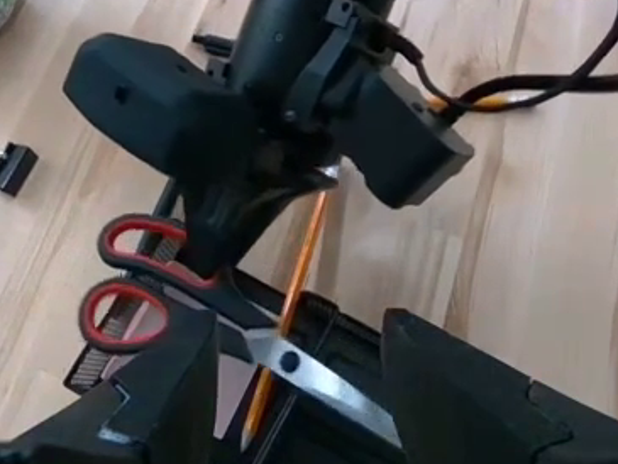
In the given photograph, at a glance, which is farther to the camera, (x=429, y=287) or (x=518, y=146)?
(x=518, y=146)

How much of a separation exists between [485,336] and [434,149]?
158 millimetres

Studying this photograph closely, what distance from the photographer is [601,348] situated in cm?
33.0

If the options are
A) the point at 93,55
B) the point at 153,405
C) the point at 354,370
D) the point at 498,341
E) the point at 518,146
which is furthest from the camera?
the point at 518,146

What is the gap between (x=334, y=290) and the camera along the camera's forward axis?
334 mm

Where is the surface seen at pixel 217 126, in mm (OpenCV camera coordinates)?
(-33, -38, 195)

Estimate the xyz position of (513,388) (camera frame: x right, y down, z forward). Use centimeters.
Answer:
(2.6, 2.0, 7.3)

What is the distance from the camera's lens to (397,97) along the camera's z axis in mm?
215

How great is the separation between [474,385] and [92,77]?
0.551ft

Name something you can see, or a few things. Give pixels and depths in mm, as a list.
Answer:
- red-handled scissors [292, 363]: 275 mm
- yellow-orange pencil [288, 300]: 310 mm

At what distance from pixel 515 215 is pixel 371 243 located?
9.3cm

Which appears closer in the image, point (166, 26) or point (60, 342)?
point (60, 342)

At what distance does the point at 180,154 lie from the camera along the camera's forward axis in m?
0.187

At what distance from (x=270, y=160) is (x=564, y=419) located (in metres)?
0.178

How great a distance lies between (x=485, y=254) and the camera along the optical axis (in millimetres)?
346

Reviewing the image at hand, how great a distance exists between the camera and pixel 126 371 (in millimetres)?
75

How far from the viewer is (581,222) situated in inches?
14.04

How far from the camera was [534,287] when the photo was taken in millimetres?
341
